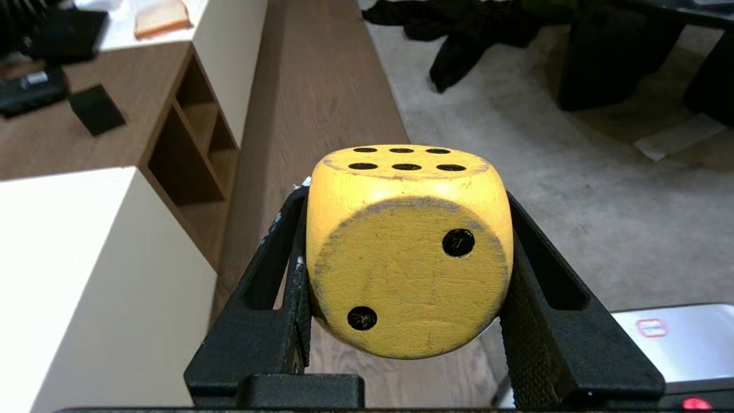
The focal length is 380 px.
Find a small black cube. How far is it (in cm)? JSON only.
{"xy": [95, 109], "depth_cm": 51.1}
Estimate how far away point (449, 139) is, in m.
1.075
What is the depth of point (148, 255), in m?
0.499
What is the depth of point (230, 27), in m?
0.968
